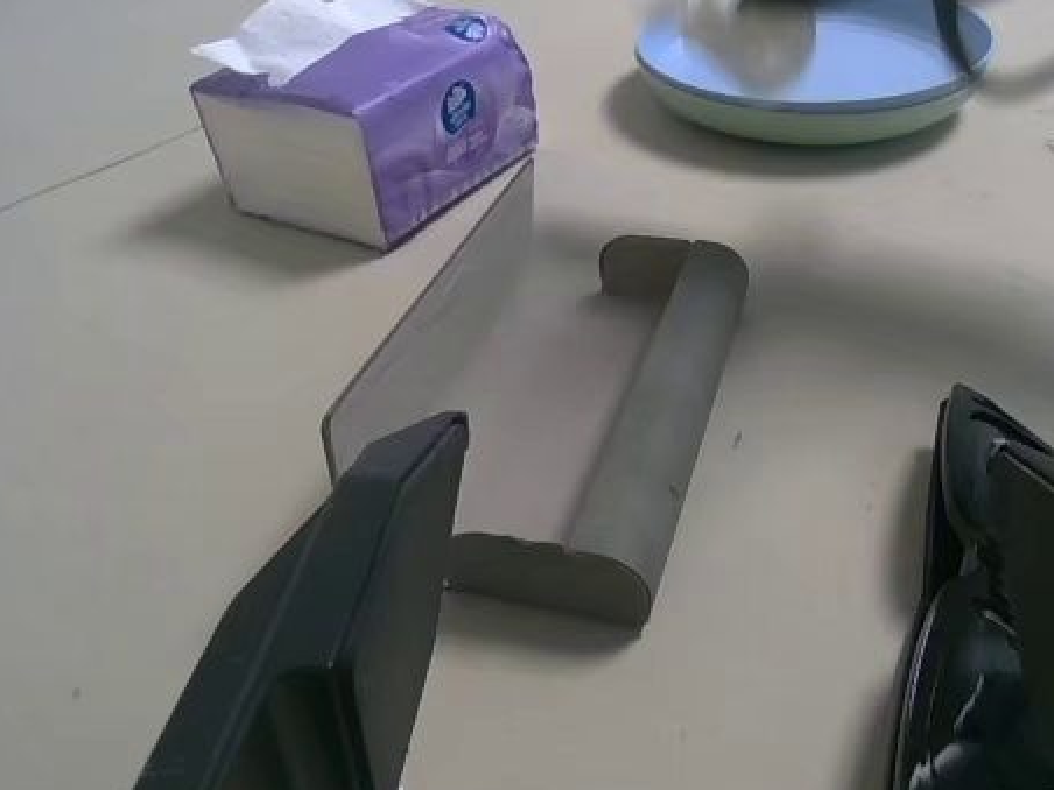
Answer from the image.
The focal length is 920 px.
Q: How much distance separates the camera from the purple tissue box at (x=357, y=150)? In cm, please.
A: Roughly 36.6 centimeters from the viewpoint.
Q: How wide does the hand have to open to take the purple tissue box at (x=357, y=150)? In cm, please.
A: I'd say 8.6 centimeters.
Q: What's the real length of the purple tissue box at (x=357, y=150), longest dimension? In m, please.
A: It's 0.148 meters long.
